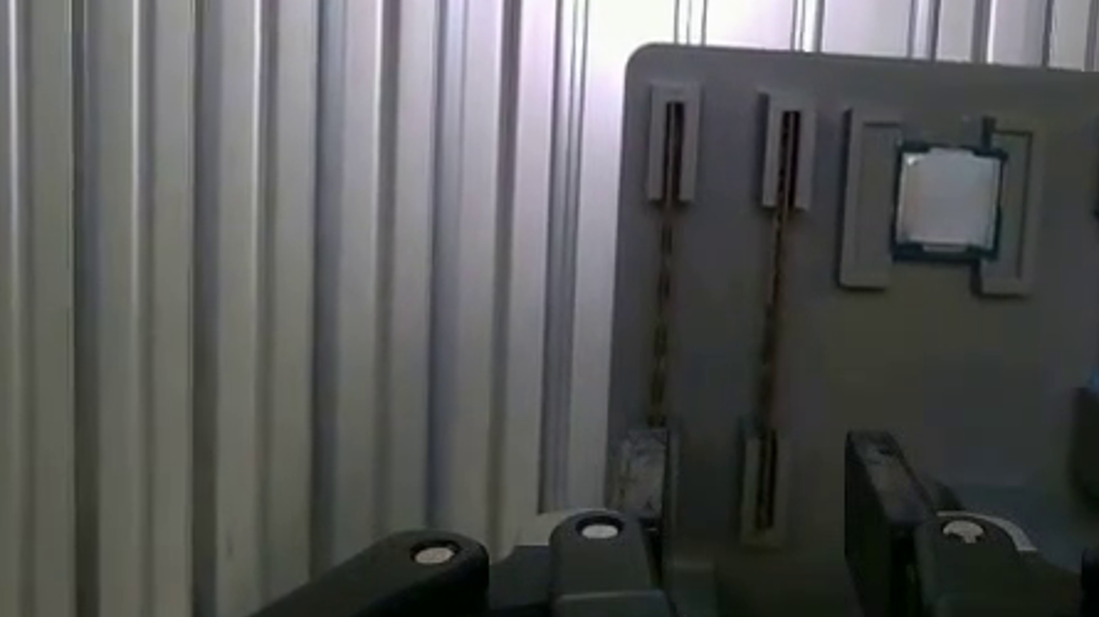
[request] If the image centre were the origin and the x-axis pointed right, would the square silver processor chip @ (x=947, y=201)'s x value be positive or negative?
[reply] Positive
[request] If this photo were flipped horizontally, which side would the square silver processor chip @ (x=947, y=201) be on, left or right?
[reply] Left
